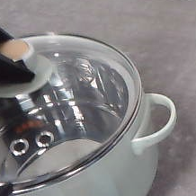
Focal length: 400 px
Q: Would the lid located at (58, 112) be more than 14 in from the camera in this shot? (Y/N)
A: Y.
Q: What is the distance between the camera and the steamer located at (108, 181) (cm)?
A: 38.6 cm.
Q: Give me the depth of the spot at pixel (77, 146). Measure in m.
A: 0.543 m.
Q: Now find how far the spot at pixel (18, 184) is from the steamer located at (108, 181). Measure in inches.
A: 3.2 in.
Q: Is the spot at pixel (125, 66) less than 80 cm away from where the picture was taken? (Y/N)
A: Y.
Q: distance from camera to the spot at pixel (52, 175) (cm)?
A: 36.2 cm.
